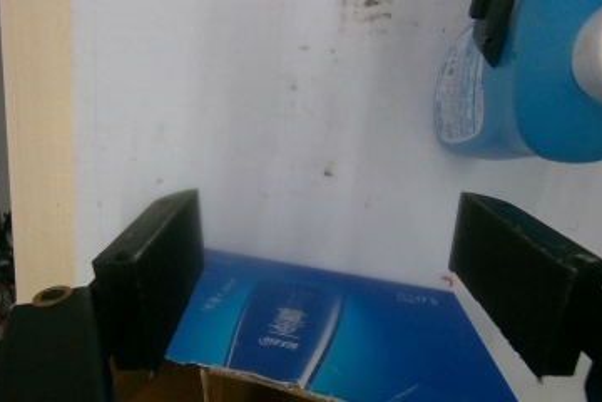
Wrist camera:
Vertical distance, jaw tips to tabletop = 19.6 cm
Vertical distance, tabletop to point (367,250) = 0.0 cm
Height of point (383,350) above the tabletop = 11.5 cm
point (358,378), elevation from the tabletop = 14.5 cm
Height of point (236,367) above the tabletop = 15.7 cm
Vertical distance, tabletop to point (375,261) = 0.0 cm
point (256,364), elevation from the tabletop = 15.2 cm
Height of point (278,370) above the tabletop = 15.2 cm
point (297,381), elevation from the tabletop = 15.7 cm
